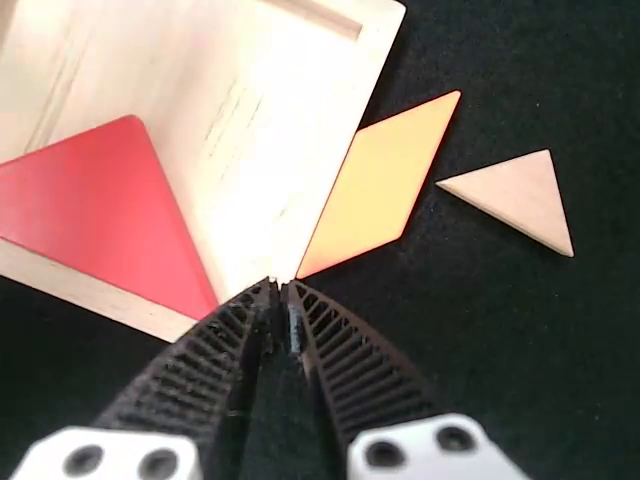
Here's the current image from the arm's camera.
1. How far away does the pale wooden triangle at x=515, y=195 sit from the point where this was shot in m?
0.141 m.
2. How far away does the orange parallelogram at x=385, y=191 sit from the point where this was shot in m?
0.140 m.
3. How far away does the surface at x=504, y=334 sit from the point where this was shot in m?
0.151 m.
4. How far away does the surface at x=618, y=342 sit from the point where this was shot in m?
0.153 m.
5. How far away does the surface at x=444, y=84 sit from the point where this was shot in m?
0.145 m.
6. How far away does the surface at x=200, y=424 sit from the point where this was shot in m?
0.082 m.
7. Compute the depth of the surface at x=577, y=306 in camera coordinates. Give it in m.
0.152 m.
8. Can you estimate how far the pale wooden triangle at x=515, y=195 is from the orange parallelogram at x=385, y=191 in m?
0.040 m.
